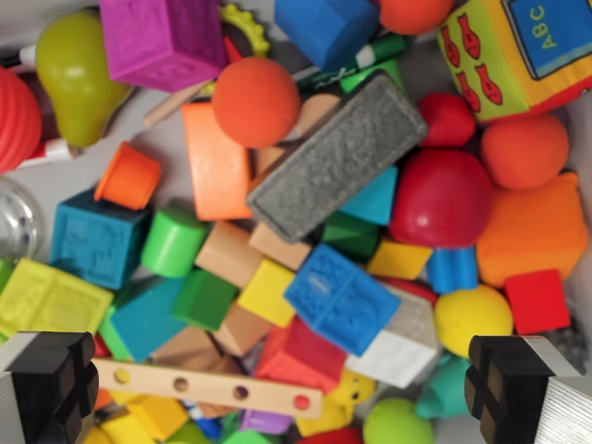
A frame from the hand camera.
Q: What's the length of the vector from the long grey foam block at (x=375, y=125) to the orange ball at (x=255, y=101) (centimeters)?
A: 7.6 centimeters
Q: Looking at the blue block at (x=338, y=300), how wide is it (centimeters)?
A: 5.1 centimeters
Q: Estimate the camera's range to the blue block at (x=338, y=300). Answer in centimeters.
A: 32.3 centimeters
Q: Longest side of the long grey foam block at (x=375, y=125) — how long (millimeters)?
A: 123 millimeters
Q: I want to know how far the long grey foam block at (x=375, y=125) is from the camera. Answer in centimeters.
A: 30.3 centimeters
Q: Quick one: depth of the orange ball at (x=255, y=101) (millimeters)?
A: 297 millimeters
